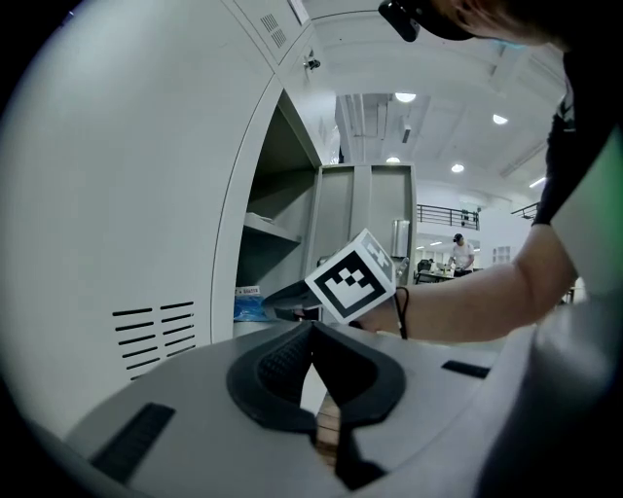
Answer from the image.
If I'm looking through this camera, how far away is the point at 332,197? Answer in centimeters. 38.6
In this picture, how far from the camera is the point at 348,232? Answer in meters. 0.362
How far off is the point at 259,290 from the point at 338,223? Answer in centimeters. 34.9
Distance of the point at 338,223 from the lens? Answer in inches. 14.8
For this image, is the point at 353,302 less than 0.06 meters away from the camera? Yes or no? No.
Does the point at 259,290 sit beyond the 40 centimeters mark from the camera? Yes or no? Yes.
